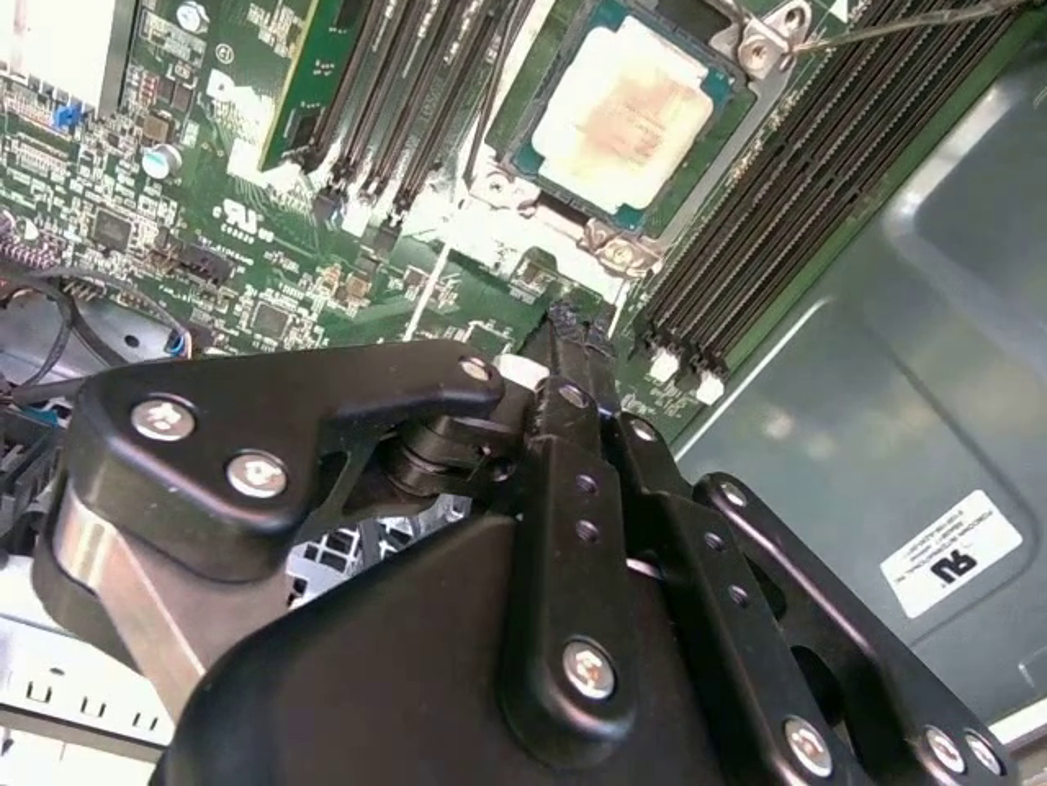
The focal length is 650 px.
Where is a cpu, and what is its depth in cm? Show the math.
Position in the image: (632, 115)
Edges: (561, 80), (685, 157)
Span in the image = sqrt((685 - 561)**2 + (157 - 80)**2) = 146 px
Physical span ~ 4.4 cm
Depth = focal length * physical span / span in the image = 650 * 4.4 / 146 = 19.6 cm
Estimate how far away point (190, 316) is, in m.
0.238
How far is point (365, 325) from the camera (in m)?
0.239
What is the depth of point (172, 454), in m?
0.065
